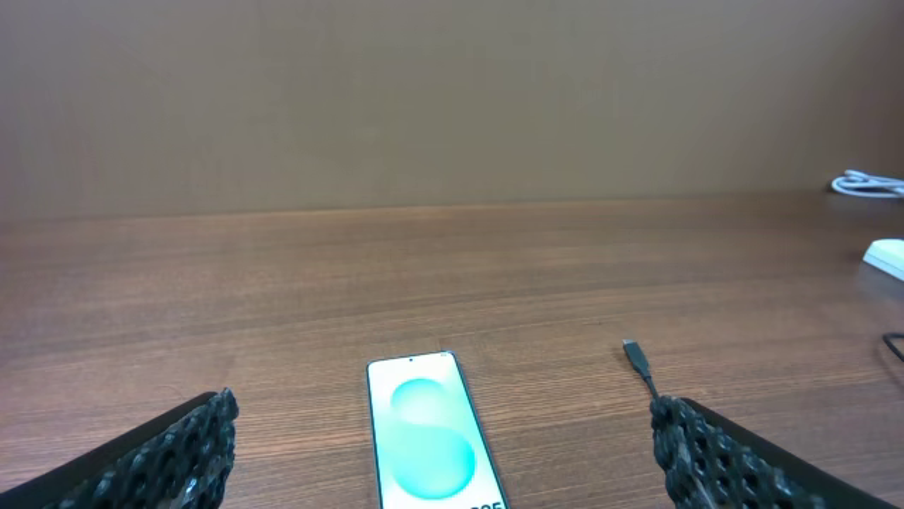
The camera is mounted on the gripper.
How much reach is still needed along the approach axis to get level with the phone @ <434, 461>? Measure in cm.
12.2
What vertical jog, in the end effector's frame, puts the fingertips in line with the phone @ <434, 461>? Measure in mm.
161 down
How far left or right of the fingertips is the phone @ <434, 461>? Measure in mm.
11 to the left
